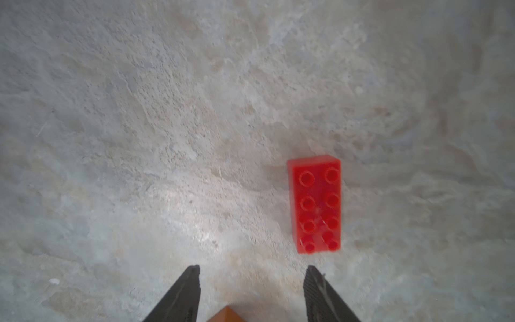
Prompt: What's the forward offset of the loose red brick at x=316, y=204 from the fingertips along the tool axis, in inches?
Response: 1.6 inches.

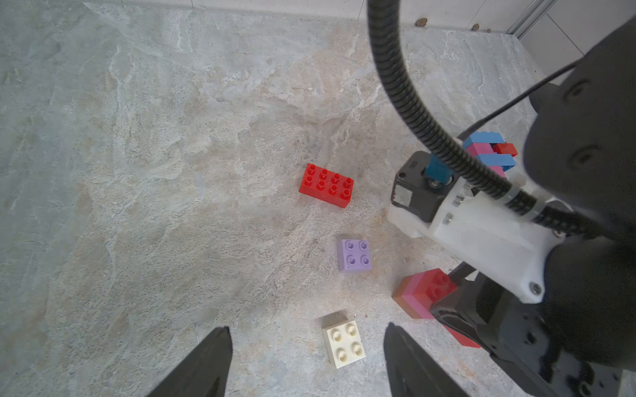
Prompt: What's the forward offset of the cream brick at x=344, y=343 from the fingertips along the tool axis, in inches?
Response: 2.7 inches.

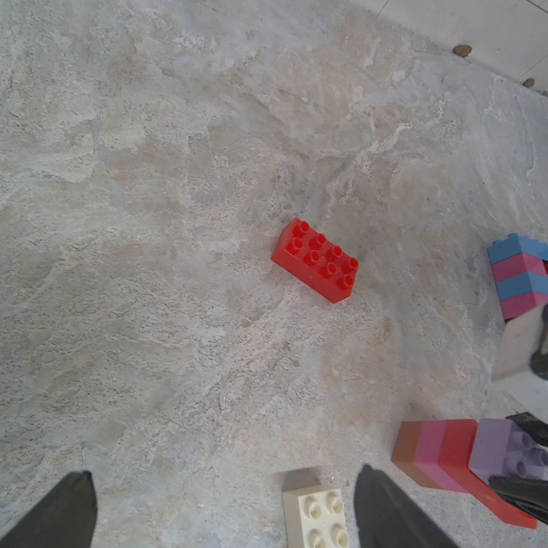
Prompt: What's the forward offset of the cream brick at x=316, y=516 from the fingertips along the tool axis, in inches?
Response: 2.6 inches.

